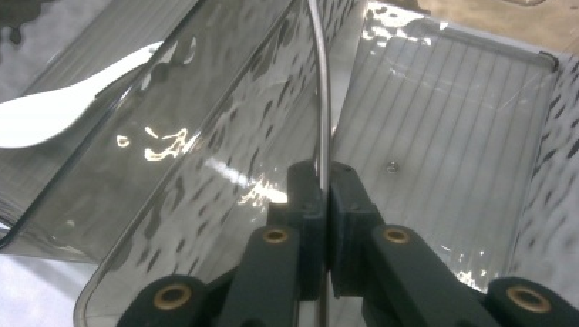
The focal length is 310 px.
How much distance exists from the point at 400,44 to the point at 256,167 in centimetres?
13.8

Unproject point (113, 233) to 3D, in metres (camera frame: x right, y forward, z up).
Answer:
(-0.089, 0.155, -0.036)

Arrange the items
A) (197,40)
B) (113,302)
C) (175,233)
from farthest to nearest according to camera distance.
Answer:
(197,40)
(175,233)
(113,302)

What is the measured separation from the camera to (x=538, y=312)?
5.2 cm

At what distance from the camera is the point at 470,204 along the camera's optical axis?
175mm

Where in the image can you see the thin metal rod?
[320,80]

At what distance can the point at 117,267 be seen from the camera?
10.5 cm

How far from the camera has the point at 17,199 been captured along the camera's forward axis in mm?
196

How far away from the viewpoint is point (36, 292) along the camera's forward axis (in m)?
0.174

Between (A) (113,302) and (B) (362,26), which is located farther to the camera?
(B) (362,26)

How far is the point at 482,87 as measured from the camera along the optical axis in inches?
8.07

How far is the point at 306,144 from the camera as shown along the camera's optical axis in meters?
0.198

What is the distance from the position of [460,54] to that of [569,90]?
67mm

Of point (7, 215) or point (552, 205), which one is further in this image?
point (7, 215)

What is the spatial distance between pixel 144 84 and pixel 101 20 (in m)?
0.169

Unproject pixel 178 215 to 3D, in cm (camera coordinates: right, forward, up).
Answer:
(-4.6, 12.8, -2.2)

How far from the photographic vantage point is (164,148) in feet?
0.544

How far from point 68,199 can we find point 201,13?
10.3 centimetres
